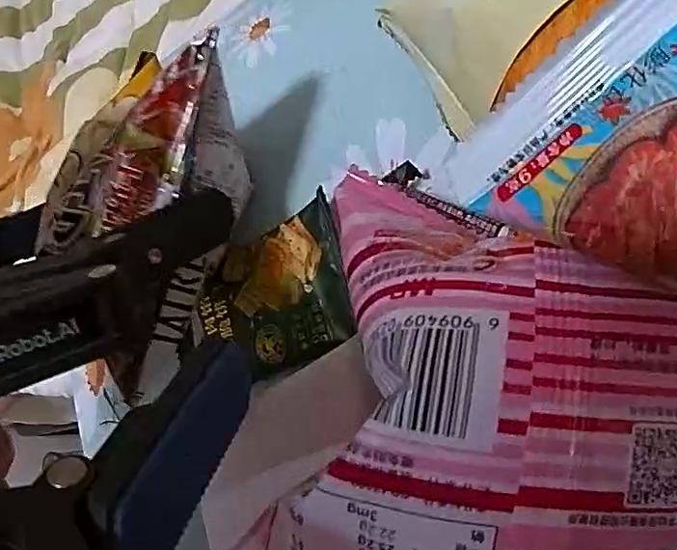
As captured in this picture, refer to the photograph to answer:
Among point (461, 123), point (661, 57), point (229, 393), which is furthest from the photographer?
point (461, 123)

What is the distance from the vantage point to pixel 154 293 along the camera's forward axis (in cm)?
17.6

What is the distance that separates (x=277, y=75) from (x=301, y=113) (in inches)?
0.95

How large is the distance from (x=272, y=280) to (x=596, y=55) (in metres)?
0.144

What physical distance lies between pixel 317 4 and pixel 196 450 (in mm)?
189

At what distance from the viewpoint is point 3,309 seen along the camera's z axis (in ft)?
0.411

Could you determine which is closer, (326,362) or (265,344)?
(326,362)

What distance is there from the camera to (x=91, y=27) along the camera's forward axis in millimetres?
687

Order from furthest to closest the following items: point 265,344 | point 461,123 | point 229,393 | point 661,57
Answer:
point 265,344 → point 461,123 → point 229,393 → point 661,57

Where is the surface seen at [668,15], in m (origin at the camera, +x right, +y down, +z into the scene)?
(0.050, -0.040, 0.074)

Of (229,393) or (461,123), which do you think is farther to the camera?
(461,123)

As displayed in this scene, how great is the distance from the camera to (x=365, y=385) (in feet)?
0.539

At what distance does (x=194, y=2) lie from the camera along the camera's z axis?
0.534 meters

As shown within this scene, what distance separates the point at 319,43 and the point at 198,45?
5.7cm

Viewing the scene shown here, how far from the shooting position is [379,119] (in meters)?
0.198

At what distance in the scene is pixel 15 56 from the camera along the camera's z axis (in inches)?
31.90

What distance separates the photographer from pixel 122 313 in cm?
14.9

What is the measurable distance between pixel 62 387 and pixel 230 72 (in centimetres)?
52.5

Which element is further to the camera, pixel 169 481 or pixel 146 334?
pixel 146 334

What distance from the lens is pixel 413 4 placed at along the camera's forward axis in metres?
0.159

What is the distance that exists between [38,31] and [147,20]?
1.126ft

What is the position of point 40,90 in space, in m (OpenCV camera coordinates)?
(-0.435, -0.232, 0.731)

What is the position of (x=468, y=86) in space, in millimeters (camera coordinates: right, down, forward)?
(33, -49, 145)
